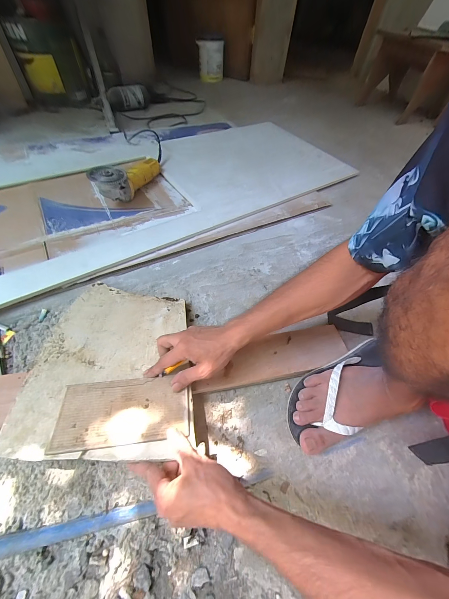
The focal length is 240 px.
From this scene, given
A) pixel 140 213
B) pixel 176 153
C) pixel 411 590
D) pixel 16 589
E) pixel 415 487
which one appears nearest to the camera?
pixel 411 590

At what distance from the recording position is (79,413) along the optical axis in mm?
362

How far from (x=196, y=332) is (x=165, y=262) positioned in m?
0.29

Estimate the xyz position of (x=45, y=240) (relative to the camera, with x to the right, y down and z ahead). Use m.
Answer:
(-0.460, -0.152, 0.607)

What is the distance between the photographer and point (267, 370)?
0.45m

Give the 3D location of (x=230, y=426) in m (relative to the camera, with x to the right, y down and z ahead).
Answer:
(0.011, 0.225, 0.419)

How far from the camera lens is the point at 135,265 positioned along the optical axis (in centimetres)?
59.7

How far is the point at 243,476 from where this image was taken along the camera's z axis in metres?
0.38

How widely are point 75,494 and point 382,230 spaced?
0.56m

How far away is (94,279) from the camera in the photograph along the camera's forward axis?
1.843 feet

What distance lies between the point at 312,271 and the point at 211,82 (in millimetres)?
1940

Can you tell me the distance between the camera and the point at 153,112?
46.48 inches

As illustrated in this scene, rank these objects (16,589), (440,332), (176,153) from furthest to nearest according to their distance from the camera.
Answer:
(176,153)
(16,589)
(440,332)

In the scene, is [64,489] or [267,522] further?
[64,489]

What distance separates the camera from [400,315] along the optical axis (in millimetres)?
190

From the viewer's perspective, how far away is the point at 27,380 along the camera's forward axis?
397 millimetres

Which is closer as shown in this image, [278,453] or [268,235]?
[278,453]

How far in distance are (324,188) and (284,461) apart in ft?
2.93

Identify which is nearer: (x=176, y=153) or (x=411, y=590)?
(x=411, y=590)

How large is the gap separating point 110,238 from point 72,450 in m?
0.48

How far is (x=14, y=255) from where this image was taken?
0.57 metres

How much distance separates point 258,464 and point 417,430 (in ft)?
0.98

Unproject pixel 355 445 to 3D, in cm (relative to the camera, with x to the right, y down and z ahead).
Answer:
(23.0, 25.7, 41.4)
